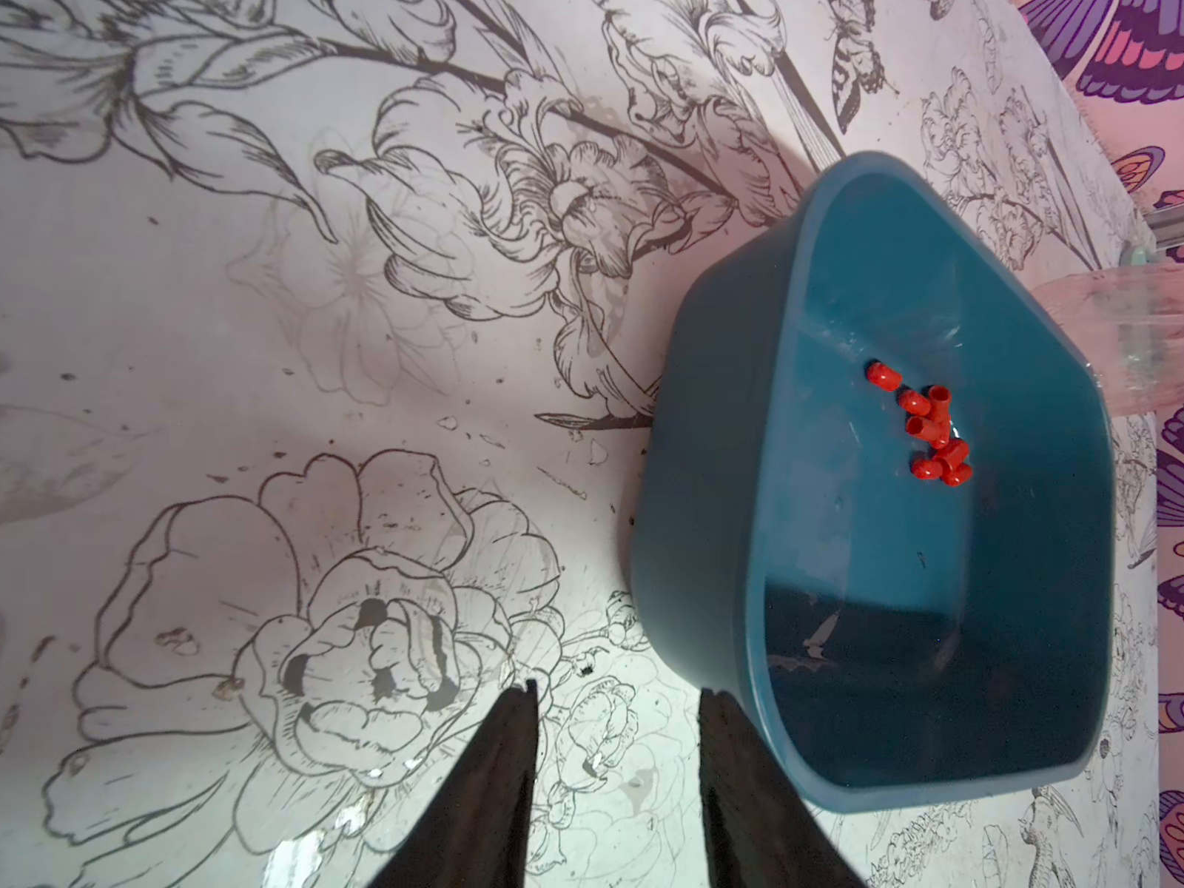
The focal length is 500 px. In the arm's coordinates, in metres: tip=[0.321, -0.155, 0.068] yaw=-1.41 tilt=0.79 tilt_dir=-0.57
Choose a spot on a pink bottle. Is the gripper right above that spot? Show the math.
Pink bottle: pixel (1179, 331)
Where the gripper would land: (506, 639)
Error right in the image ≈ 0.340 m
Error up in the image ≈ 0.117 m
Image right, in the arm's axes = (cos(yaw), sin(yaw)) = (cos(-1.41), sin(-1.41)) = (0.160, -0.987)
Image up, in the arm's axes = (-sin(yaw), cos(yaw)) = (0.987, 0.160)
Move = error right × image right + error up × image up = 0.340 × (0.160, -0.987) + 0.117 × (0.987, 0.160) = (0.170, -0.317) m
Target = tip + move = (0.321, -0.155) + (0.170, -0.317) = (0.491, -0.472) m
Distance to move = √(0.170² + (-0.317)²) = 0.360 m
Lined up (within 0.02 m)? 0.360 ≥ 0.02, so no
